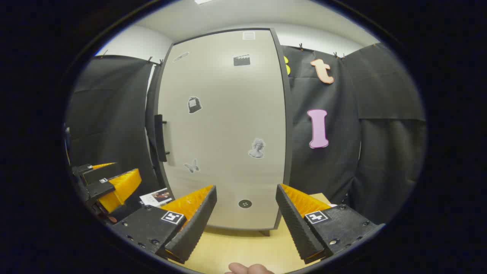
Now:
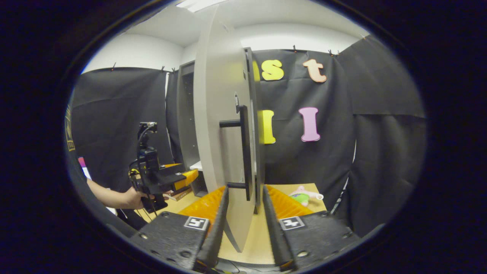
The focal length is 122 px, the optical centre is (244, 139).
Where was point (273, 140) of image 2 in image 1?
hidden
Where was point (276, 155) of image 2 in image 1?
hidden
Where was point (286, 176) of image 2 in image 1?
hidden
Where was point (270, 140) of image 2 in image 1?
hidden
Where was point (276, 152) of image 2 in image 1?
hidden
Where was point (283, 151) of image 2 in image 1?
hidden
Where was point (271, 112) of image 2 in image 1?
hidden
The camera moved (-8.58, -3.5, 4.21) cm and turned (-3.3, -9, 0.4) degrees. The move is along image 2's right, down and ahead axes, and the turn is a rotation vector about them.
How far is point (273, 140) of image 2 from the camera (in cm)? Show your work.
Same point in image 1: hidden, so can't triangulate
Depth by eye ≈ 103.1 cm
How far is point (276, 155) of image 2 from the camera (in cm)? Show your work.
Same point in image 1: hidden, so can't triangulate
Depth by eye ≈ 103.5 cm
